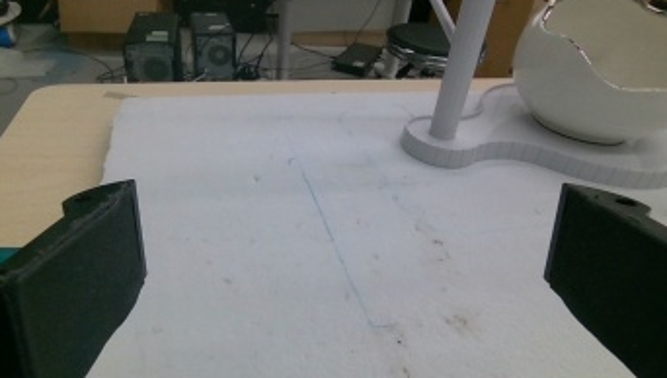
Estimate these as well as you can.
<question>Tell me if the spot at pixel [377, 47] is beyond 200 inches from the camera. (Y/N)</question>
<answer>N.</answer>
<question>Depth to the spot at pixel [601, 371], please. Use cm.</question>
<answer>From where the picture was taken, the spot at pixel [601, 371] is about 19.9 centimetres away.</answer>
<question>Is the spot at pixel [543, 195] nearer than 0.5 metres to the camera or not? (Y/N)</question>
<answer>Y.</answer>
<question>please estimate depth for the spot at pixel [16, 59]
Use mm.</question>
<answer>The z-distance from the camera to the spot at pixel [16, 59] is 2070 millimetres.</answer>
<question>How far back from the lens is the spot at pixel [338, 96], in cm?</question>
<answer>The camera sees the spot at pixel [338, 96] at a depth of 41.5 centimetres.</answer>
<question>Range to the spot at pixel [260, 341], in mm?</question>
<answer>The spot at pixel [260, 341] sits 187 millimetres from the camera.</answer>
